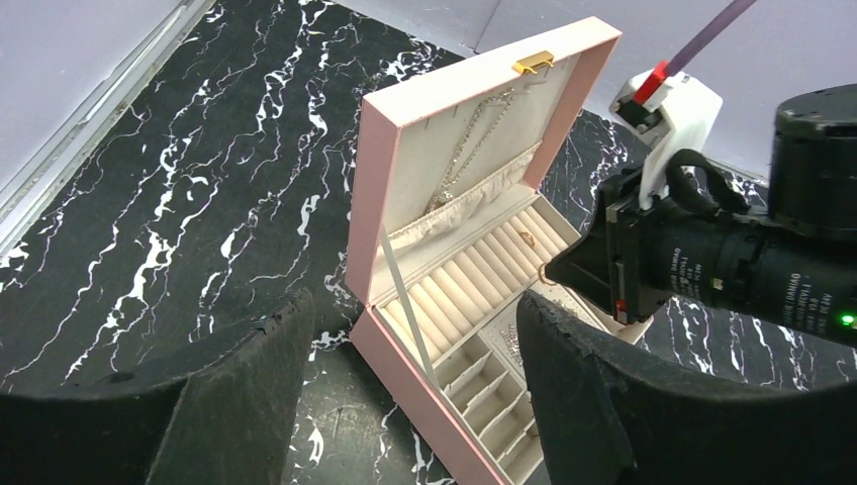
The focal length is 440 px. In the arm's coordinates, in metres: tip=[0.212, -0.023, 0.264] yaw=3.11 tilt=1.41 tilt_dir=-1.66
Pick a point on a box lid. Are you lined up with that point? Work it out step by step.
Box lid: at (480, 116)
Where the gripper would land, going straight down: (320, 415)
Gap right in the picture ~ 0.065 m
Gap up in the picture ~ 0.167 m
Picture right, in the arm's axes = (cos(yaw), sin(yaw)) = (cos(3.11), sin(3.11)) = (-1.000, 0.032)
Picture up, in the arm's axes = (-sin(yaw), cos(yaw)) = (-0.032, -1.000)
Move = gap right * picture right + gap up * picture up = 0.065 * (-1.000, 0.032) + 0.167 * (-0.032, -1.000) = (-0.070, -0.165) m
Target = tip + move = (0.212, -0.023) + (-0.070, -0.165) = (0.142, -0.188) m
Length of the move = sqrt((-0.070)**2 + (-0.165)**2) = 0.179 m
Lined up (within 0.02 m)? 0.179 >= 0.02, so no
